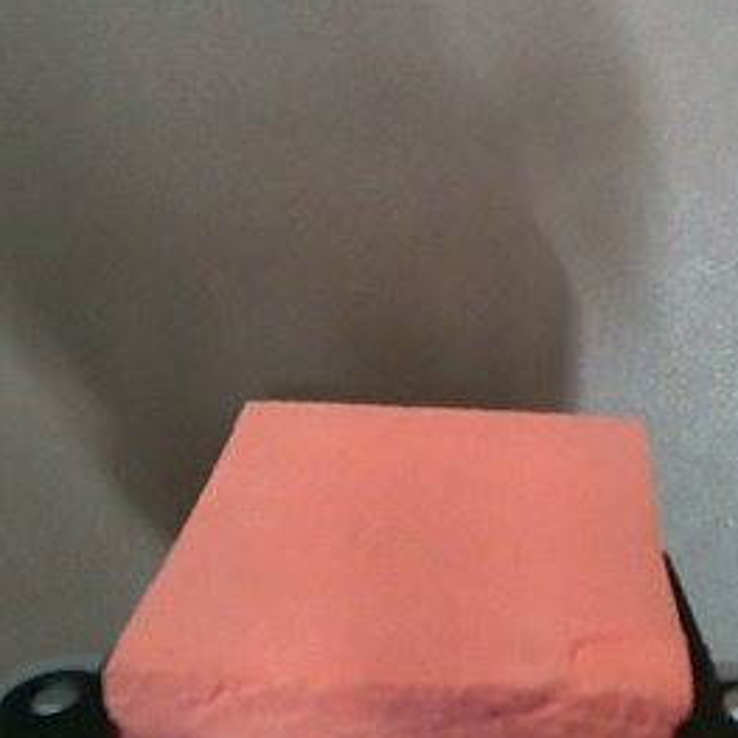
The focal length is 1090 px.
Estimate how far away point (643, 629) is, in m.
0.118
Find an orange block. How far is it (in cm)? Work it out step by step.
Pixel: (397, 663)
Edge pixels: (119, 643), (683, 643)
Apparent span = 683 - 119 = 564 px
Actual span ≈ 5.9 cm
Depth = focal length × actual span / apparent span = 1090 × 5.9 / 564 = 11.4 cm
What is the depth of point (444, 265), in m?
0.176
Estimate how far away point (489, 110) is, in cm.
16.8
